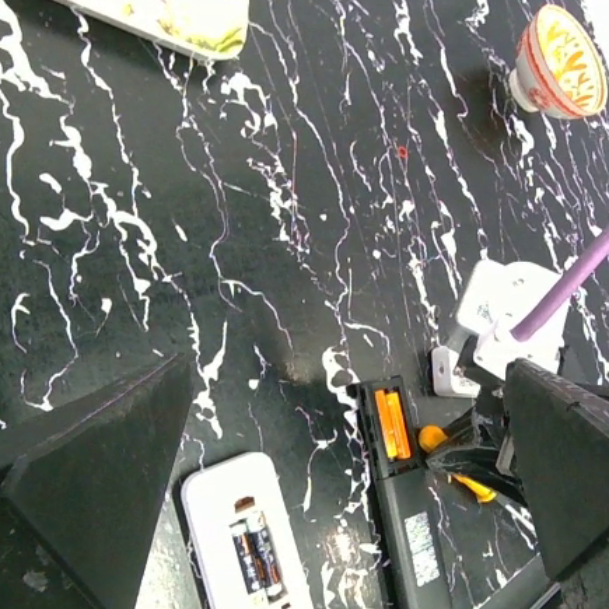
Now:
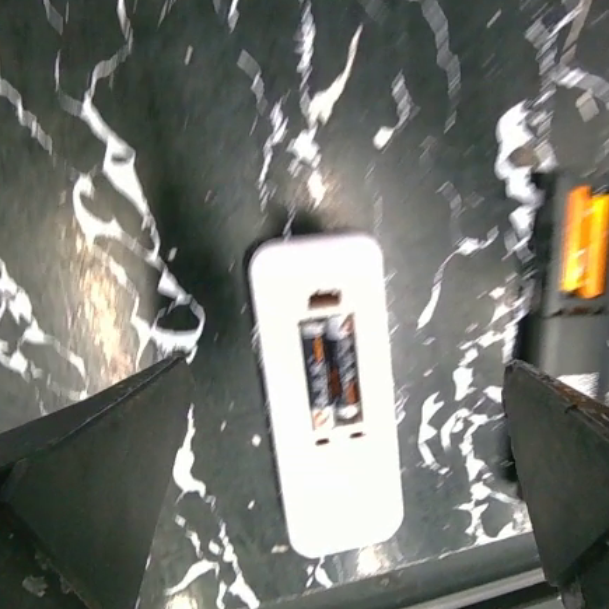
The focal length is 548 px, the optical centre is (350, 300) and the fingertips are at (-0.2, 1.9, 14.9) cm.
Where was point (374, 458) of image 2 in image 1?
out of view
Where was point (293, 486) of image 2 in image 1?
out of view
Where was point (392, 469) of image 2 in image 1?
out of view
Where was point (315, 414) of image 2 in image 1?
[253, 598]
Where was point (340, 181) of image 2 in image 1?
[232, 418]
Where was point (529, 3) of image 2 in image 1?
[324, 285]
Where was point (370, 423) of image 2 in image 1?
[293, 594]
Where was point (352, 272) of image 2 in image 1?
[257, 479]
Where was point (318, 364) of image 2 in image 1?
[247, 556]
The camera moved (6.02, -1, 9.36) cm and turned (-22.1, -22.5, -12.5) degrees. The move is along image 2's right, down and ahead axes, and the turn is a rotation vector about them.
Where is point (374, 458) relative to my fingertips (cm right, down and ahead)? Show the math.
Match in image 1: out of view, so can't triangulate
Depth: about 22.1 cm
Right of the camera = (x - centre x) * depth / focal length = (374 - 350) * 22.1 / 548 = 1.0 cm
Down from the camera = (y - centre y) * depth / focal length = (458 - 300) * 22.1 / 548 = 6.4 cm
Offset = (right, down, depth) - fingertips = (1.0, 6.4, 22.1) - (-0.2, 1.9, 14.9) = (1.2, 4.5, 7.2) cm
Between the fingers? no
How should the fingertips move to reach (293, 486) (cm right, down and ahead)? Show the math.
Match in image 1: out of view, so can't triangulate
Depth: about 21.7 cm
Right of the camera = (x - centre x) * depth / focal length = (293 - 350) * 21.7 / 548 = -2.3 cm
Down from the camera = (y - centre y) * depth / focal length = (486 - 300) * 21.7 / 548 = 7.4 cm
Offset = (right, down, depth) - fingertips = (-2.3, 7.4, 21.7) - (-0.2, 1.9, 14.9) = (-2.1, 5.5, 6.8) cm
Between the fingers? no
